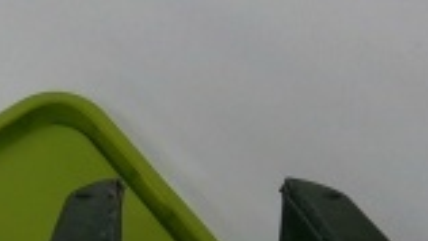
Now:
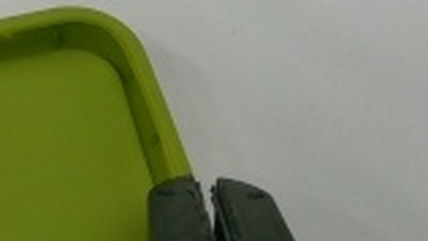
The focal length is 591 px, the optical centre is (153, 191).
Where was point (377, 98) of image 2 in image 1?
[314, 142]
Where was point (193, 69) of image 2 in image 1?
[164, 112]
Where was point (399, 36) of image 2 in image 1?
[334, 90]
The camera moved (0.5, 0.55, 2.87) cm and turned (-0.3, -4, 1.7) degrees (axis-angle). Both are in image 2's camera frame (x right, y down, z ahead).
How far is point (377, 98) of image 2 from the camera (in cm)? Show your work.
Same point in image 1: (314, 142)
Lens distortion: small
With the camera's turn undone = (314, 142) rotated by (0.3, 4, -1.7) degrees = (358, 132)
Disparity in y = 132 − 98 = 34 px
Pixels from centre = 132 − 191 = -59 px
Depth = (focal length × move down − pixels from centre × move ahead) ÷ disparity = (591 × 0.55 − (-59) × 2.87) ÷ 34 = (325.05 − (-169.33)) ÷ 34 = 494.38 ÷ 34 = 14.5 cm
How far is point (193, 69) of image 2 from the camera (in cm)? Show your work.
Same point in image 1: (164, 112)
Lens distortion: small
With the camera's turn undone = (164, 112) rotated by (0.3, 4, -1.7) degrees = (203, 108)
Disparity in y = 108 − 69 = 39 px
Pixels from centre = 108 − 191 = -83 px
Depth = (focal length × move down − pixels from centre × move ahead) ÷ disparity = (591 × 0.55 − (-83) × 2.87) ÷ 39 = (325.05 − (-238.21)) ÷ 39 = 563.26 ÷ 39 = 14.4 cm
